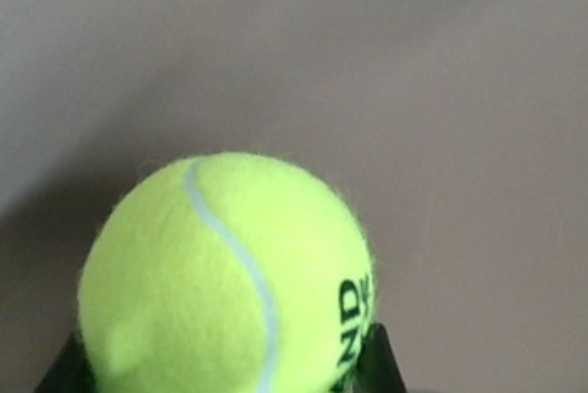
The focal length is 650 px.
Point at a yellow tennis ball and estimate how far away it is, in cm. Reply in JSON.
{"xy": [224, 296], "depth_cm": 13.2}
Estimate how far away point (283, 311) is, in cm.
13.2
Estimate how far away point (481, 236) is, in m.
0.32
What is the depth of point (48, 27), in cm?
25.8
